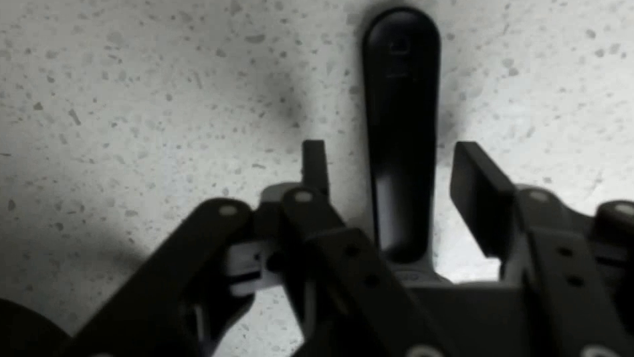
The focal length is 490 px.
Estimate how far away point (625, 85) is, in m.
0.16
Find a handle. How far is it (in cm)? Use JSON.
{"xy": [402, 122], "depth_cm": 15.5}
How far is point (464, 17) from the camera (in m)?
0.15
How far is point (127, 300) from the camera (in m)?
0.09
